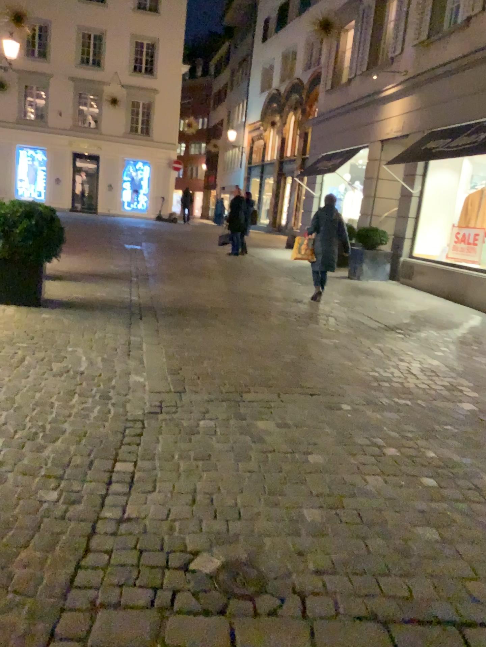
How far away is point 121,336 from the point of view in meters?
4.71

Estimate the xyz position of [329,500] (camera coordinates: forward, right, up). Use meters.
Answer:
(2.41, 0.39, -0.82)

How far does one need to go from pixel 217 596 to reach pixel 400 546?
2.58ft

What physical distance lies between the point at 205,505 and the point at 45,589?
734 millimetres

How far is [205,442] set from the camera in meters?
2.88

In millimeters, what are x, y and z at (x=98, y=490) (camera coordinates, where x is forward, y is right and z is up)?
(2312, -614, -746)

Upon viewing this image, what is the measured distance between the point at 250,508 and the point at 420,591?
0.73 meters

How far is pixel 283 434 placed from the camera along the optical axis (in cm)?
306

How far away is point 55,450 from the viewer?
2.59 meters

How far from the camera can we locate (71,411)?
3039 mm

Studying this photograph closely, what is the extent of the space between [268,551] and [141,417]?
1313 mm

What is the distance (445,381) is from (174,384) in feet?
7.24

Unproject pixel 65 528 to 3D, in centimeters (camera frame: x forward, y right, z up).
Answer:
(204, -66, -80)

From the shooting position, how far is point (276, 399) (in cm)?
361

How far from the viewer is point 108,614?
166 centimetres

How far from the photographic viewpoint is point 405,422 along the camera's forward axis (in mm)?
3432

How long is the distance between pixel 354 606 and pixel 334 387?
7.43ft

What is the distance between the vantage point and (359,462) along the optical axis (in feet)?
9.20
